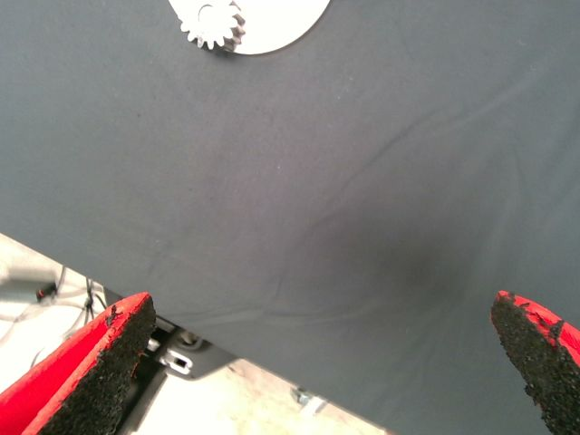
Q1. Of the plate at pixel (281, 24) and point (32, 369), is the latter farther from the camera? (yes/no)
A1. no

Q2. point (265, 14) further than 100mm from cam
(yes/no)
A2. yes

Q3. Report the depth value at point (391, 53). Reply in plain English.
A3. About 260mm from the camera.

